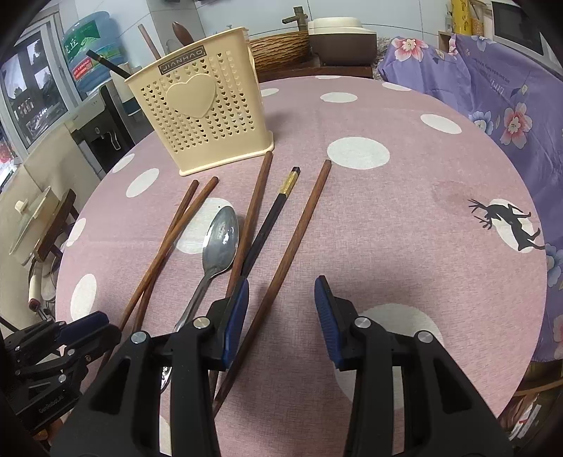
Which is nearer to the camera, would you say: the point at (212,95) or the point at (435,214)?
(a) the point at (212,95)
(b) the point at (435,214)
(b) the point at (435,214)
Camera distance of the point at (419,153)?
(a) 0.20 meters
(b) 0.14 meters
(a) 0.20 meters
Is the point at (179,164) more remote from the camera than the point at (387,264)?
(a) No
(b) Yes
(b) Yes
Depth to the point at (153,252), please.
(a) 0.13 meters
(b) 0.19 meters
(b) 0.19 meters
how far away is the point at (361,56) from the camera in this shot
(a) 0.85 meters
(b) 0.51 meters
(b) 0.51 meters
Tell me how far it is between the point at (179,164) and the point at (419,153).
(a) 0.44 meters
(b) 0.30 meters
(b) 0.30 meters
